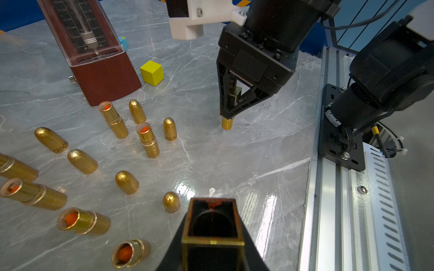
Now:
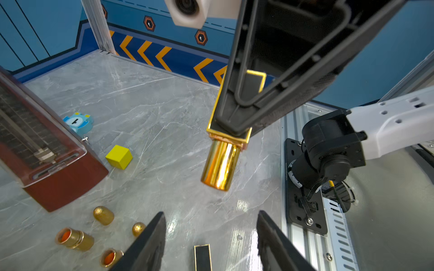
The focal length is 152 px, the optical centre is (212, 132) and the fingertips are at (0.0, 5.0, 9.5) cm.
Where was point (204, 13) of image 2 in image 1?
out of view
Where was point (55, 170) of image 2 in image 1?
[97, 59]
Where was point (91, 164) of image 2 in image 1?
[127, 67]
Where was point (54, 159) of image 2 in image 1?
[97, 49]
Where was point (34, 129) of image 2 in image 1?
[81, 6]
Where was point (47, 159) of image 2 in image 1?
[91, 44]
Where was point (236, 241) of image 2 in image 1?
[261, 158]
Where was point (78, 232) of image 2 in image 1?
[116, 112]
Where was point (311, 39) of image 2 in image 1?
out of view
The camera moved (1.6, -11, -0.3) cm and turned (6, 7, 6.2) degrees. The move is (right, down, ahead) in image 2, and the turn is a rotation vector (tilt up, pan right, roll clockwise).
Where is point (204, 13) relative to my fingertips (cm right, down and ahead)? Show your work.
Same point in image 1: out of view, so can't triangulate
Depth by eye ≈ 12.5 cm
Right of the camera ≈ -0.6 cm
Down from the camera ≈ -9.2 cm
From the fingertips = (right, down, depth) − fingertips = (-0.6, -9.2, 12.5) − (0.0, 5.0, 9.5) = (-0.6, -14.2, 3.0) cm
Would closing now pinch that exact spot? no
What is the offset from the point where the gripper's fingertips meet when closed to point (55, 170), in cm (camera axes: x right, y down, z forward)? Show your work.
Same point in image 1: (97, 59)
Lens distortion: small, but non-square pixels can throw off triangulation
Depth by eye ≈ 21.8 cm
Right of the camera ≈ -22.6 cm
Down from the camera ≈ 5.1 cm
From the fingertips = (right, down, depth) − fingertips = (-22.6, 5.1, 21.8) − (0.0, 5.0, 9.5) = (-22.6, 0.1, 12.3) cm
Would closing now pinch that exact spot? no
